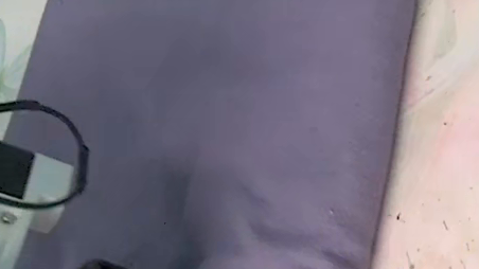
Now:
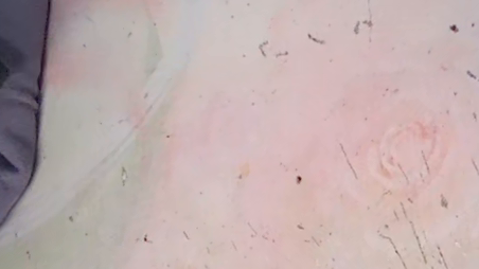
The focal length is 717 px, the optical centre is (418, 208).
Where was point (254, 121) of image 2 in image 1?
out of view
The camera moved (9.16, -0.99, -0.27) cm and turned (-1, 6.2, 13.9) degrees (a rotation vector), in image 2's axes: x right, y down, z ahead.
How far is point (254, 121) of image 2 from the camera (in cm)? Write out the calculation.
In image 1: out of view, so can't triangulate
Depth by eye ≈ 33.9 cm
